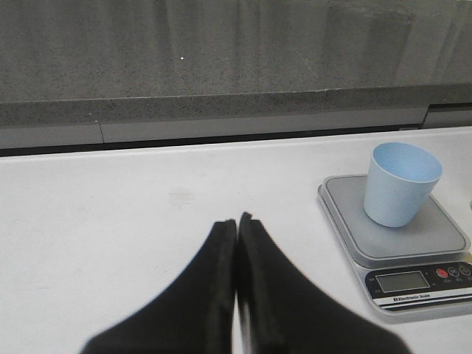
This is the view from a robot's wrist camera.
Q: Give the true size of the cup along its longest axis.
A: roughly 0.100 metres
